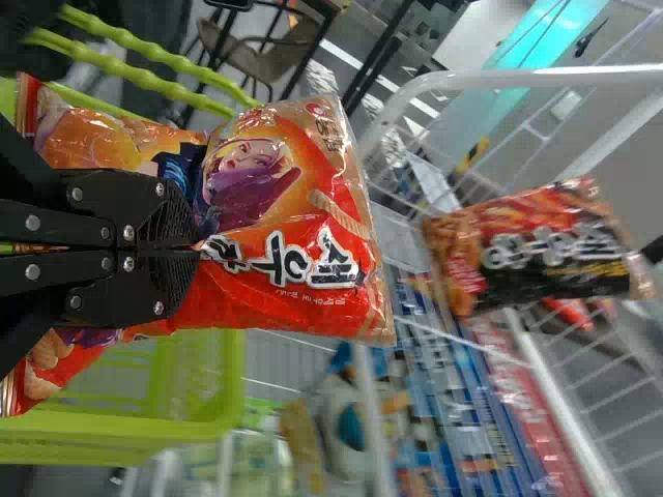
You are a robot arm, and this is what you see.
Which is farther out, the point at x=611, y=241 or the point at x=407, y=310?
the point at x=407, y=310
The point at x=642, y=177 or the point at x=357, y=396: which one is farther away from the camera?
the point at x=642, y=177
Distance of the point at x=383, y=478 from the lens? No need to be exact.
approximately 248 mm
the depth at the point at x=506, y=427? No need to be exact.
approximately 406 mm
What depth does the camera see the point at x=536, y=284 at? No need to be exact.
approximately 417 mm
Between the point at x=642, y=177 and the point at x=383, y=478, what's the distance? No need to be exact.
approximately 2077 mm
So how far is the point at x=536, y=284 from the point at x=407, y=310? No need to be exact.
approximately 150 mm
